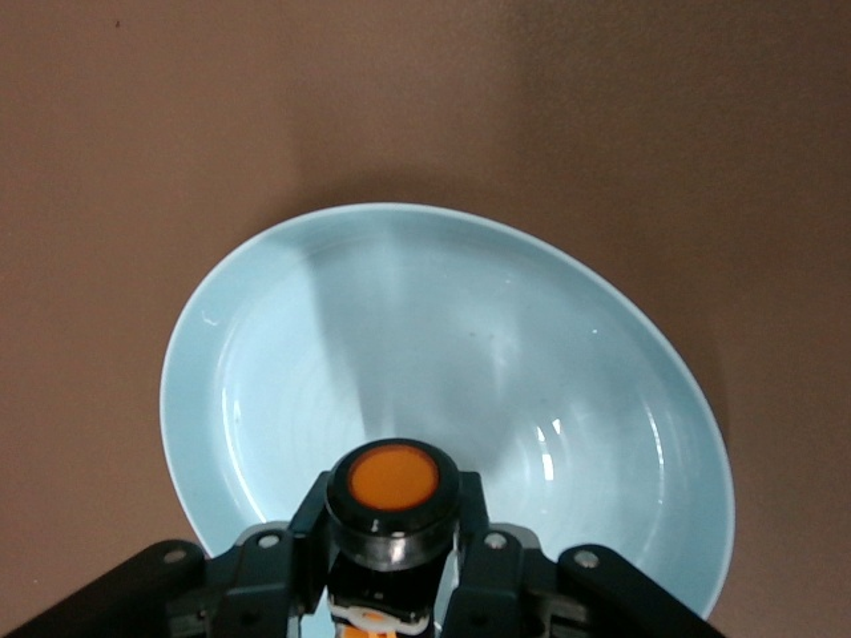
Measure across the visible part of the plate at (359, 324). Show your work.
Physical span: about 17.0 cm
Opposite edges: (165, 361), (717, 430)
Span in the image = sqrt((717 - 165)^2 + (430 - 361)^2) = 556 px
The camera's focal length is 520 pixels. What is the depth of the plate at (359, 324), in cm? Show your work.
Distance from the camera = focal length * physical span / span in the image = 520 * 17.0 / 556 = 15.9 cm
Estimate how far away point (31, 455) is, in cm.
25.0
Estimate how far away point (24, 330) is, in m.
0.222
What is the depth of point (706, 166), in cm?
12.7
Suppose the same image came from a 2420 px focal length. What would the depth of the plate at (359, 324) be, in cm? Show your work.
Distance from the camera = focal length * physical span / span in the image = 2420 * 17.0 / 556 = 74.0 cm
